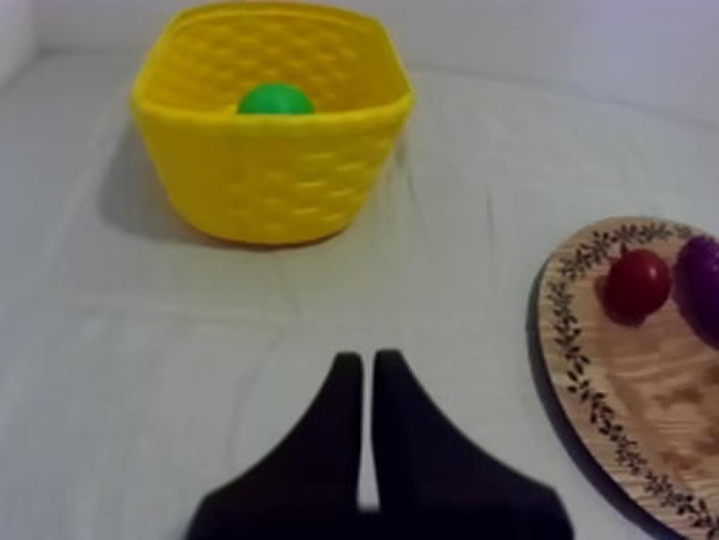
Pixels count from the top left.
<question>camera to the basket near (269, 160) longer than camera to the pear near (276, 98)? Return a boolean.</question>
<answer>false</answer>
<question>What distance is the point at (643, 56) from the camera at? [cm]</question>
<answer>63.2 centimeters</answer>
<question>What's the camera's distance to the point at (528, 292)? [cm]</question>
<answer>41.6 centimeters</answer>
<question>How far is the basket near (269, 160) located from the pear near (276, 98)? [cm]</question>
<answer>12.6 centimeters</answer>
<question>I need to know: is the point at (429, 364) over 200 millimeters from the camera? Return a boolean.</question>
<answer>true</answer>
